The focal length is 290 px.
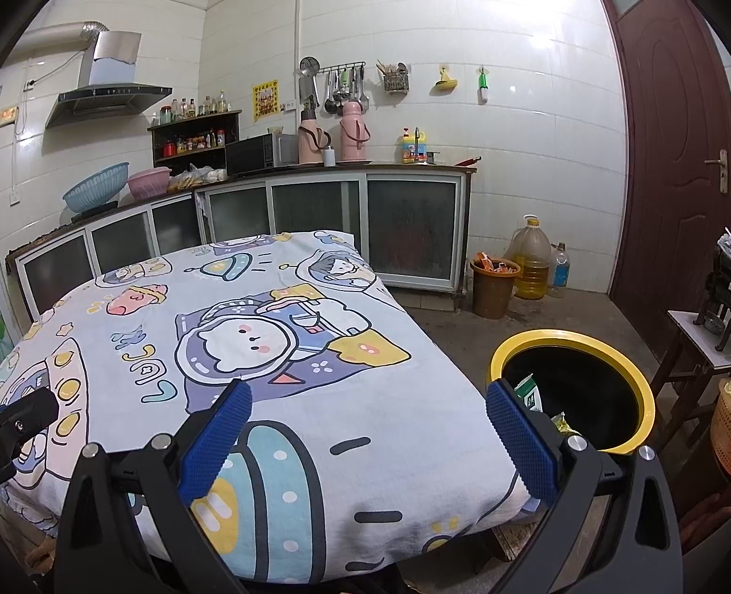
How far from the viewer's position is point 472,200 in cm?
171.8

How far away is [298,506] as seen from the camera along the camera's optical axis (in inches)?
5.97

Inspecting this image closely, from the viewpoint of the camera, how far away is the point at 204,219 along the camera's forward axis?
178.9cm

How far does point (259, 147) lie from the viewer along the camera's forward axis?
65.58 inches

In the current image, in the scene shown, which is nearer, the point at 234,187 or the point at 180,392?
the point at 180,392

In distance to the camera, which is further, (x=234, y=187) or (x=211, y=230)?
(x=211, y=230)

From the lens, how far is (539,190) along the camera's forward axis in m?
1.534

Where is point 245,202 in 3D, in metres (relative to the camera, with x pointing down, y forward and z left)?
(-0.587, 1.640, 0.749)

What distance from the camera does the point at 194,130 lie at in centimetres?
193.7

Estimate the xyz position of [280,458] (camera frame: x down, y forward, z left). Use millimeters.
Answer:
(120, 186, 64)

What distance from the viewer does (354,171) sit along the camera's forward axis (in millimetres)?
1337

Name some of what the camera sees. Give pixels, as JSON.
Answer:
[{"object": "yellow-rimmed black bin", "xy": [641, 393]}]

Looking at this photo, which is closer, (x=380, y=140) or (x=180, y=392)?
(x=180, y=392)

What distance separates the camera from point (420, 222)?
1.369 m

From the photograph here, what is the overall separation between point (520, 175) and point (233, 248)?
1.690 metres

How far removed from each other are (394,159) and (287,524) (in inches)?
76.87

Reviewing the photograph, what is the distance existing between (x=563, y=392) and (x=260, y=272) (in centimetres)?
63.2

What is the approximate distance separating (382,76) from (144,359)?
202.0cm
